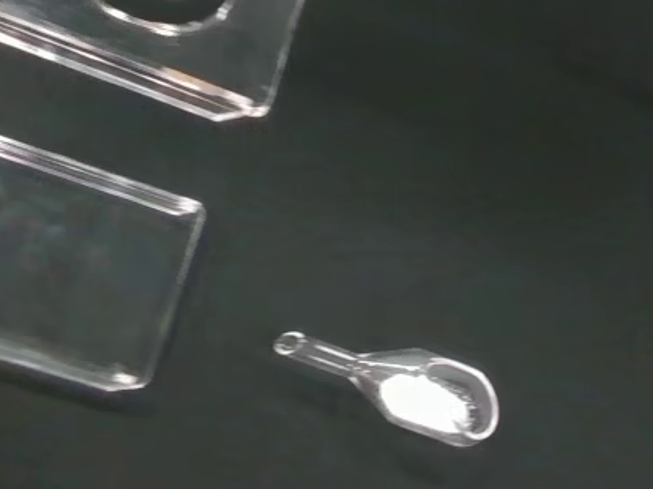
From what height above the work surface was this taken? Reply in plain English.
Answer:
It's 39.3 cm up.
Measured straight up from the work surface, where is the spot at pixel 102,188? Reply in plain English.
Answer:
It's 0.0 cm up.
